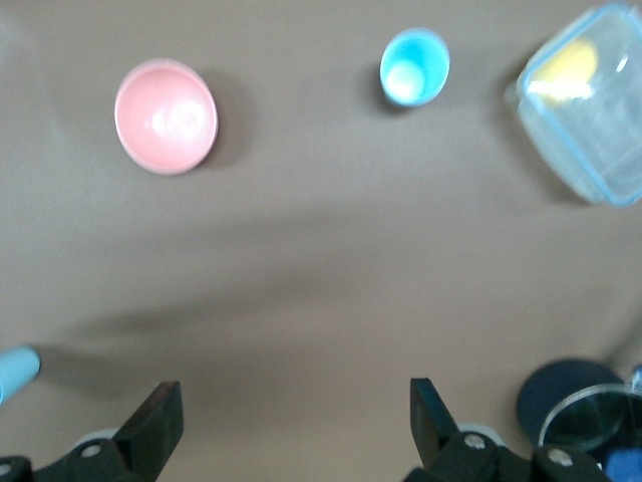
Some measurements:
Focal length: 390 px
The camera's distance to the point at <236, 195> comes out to 55.7 cm.
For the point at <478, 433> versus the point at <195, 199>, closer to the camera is the point at <478, 433>.
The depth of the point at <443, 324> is 56.9 cm.
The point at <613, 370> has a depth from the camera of 56.3 cm.
